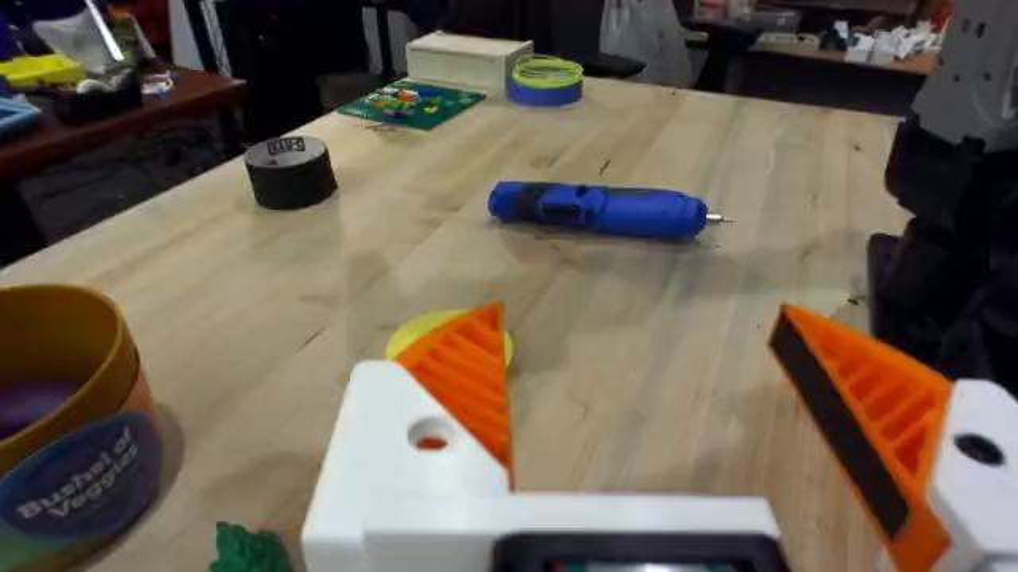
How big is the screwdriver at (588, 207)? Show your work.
Physical size ≈ 23.9 cm
Edges: (490, 198), (731, 220)
Apparent size = √((731 - 490)² + (220 - 198)²) = 242 px
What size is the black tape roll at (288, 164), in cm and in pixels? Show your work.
Physical size ≈ 8.2 cm
Edges: (252, 183), (330, 161)
Apparent size = √((330 - 252)² + (183 - 161)²) = 81 px
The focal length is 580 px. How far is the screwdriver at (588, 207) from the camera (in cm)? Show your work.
Distance from the camera = focal length · physical size / apparent size = 580 · 23.9 / 242 = 57.3 cm
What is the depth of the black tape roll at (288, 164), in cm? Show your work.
Distance from the camera = focal length · physical size / apparent size = 580 · 8.2 / 81 = 58.7 cm
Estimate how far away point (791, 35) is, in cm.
177.3
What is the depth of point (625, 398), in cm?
39.1
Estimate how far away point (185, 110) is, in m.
1.267
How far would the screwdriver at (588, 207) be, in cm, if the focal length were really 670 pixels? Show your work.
Distance from the camera = focal length · physical size / apparent size = 670 · 23.9 / 242 = 66.2 cm
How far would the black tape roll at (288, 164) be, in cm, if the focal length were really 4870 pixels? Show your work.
Distance from the camera = focal length · physical size / apparent size = 4870 · 8.2 / 81 = 493.0 cm
